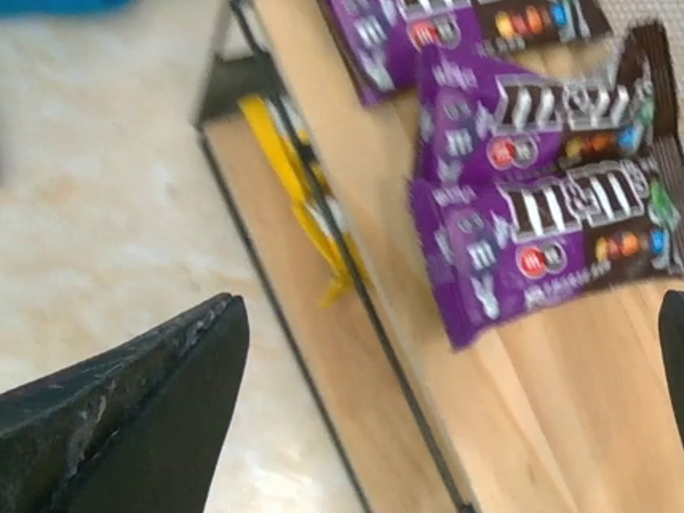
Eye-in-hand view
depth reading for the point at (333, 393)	40.1 cm
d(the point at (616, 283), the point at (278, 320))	20.9 cm
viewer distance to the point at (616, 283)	26.7 cm
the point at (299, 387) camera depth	41.2 cm
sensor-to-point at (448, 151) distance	24.5 cm
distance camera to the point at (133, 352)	11.1 cm
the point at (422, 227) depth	24.9 cm
